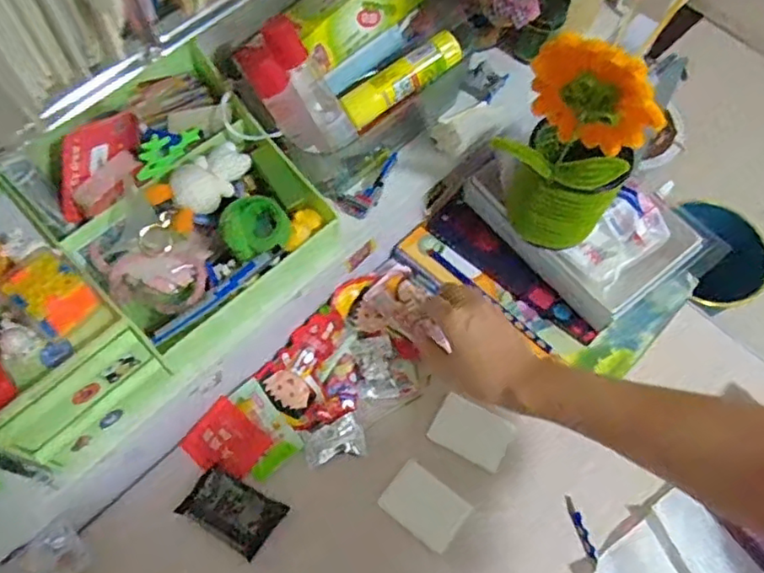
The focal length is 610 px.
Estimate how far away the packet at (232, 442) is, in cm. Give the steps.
Edge pixels: (200, 418), (253, 467)
True size ≈ 6.8 cm
Size in pixels = √((253 - 200)² + (467 - 418)²) = 72 px
Depth = focal length · true size / size in pixels = 610 · 6.8 / 72 = 57.6 cm
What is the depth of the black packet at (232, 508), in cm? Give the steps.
Edge pixels: (194, 484), (270, 535)
True size ≈ 8.1 cm
Size in pixels = √((270 - 194)² + (535 - 484)²) = 92 px
Depth = focal length · true size / size in pixels = 610 · 8.1 / 92 = 53.7 cm
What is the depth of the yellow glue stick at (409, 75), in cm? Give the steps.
Edge pixels: (347, 116), (457, 40)
True size ≈ 11.6 cm
Size in pixels = √((457 - 347)² + (116 - 40)²) = 134 px
Depth = focal length · true size / size in pixels = 610 · 11.6 / 134 = 52.8 cm
